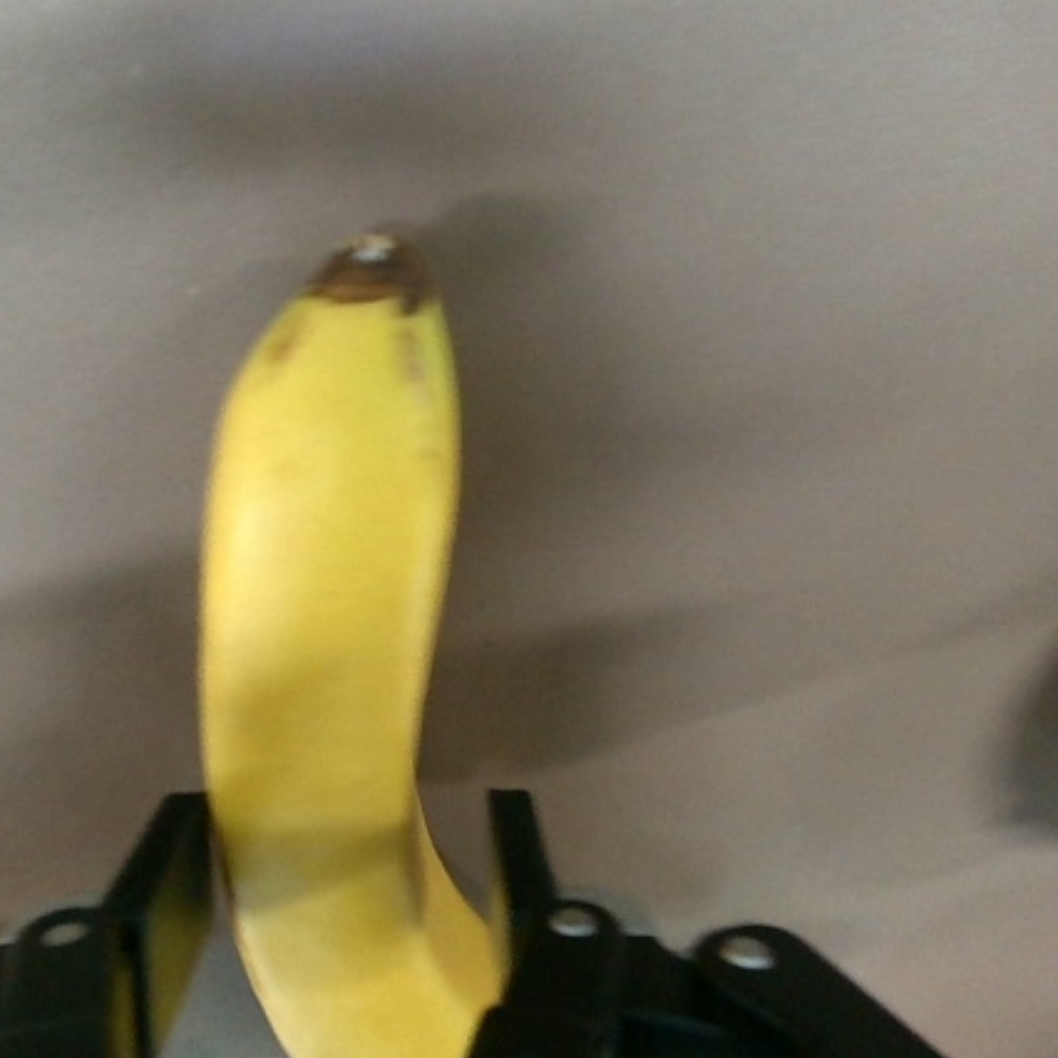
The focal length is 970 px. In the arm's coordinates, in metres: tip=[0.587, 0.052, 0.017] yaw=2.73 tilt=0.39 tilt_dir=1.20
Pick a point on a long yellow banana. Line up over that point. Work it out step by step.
Long yellow banana: pixel (329, 619)
Spot straight below the gripper: (349, 844)
Offset right in the picture ≈ 0.000 m
Offset up in the picture ≈ 0.057 m
Picture right, in the arm's axes = (cos(yaw), sin(yaw)) = (cos(2.73), sin(2.73)) = (-0.916, 0.400)
Picture up, in the arm's axes = (-sin(yaw), cos(yaw)) = (-0.400, -0.916)
Move = offset right × picture right + offset up × picture up = 0.000 × (-0.916, 0.400) + 0.057 × (-0.400, -0.916) = (-0.023, -0.052) m
Target = tip + move = (0.587, 0.052) + (-0.023, -0.052) = (0.564, 0.000) m
Distance to move = √((-0.023)² + (-0.052)²) = 0.057 m
Lined up before moving (within 0.02 m)? 0.057 ≥ 0.02, so no
